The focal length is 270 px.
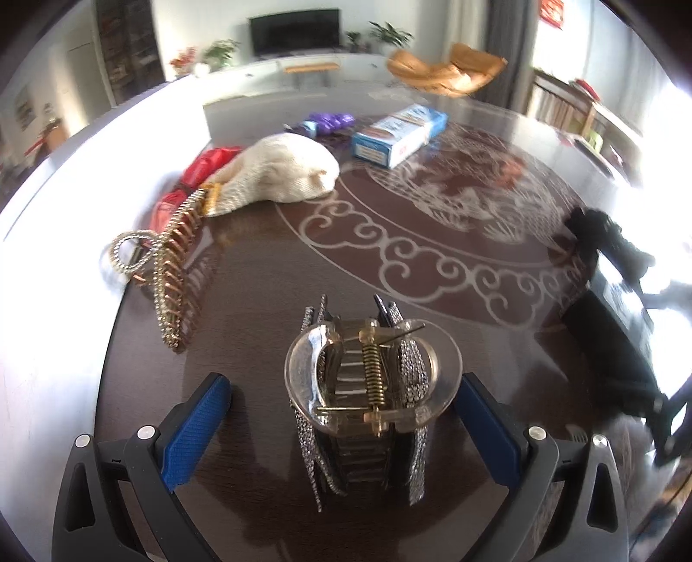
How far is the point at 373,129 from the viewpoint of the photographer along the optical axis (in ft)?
0.722

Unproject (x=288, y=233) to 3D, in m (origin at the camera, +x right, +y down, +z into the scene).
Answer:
(-0.036, -0.043, 0.175)

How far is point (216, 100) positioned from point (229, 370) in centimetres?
332.8

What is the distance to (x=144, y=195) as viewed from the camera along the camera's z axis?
0.537 feet

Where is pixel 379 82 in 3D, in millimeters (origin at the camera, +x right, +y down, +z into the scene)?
(414, -2285, 2114)

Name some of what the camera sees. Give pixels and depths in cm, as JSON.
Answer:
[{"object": "red packet", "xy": [204, 166], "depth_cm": 18.5}]

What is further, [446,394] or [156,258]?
[156,258]

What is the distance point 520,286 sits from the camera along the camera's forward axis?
150 millimetres

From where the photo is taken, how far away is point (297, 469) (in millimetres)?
98

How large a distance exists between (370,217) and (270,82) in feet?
9.903

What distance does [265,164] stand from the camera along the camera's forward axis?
15.8cm

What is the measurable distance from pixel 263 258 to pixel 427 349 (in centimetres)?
12.0

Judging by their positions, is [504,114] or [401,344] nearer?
[401,344]

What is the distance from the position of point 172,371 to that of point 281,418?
0.226ft

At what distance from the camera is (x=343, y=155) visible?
9.25 inches

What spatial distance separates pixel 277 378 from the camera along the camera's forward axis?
12.2 cm

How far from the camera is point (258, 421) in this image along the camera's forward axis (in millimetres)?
110

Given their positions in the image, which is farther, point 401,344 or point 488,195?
point 488,195
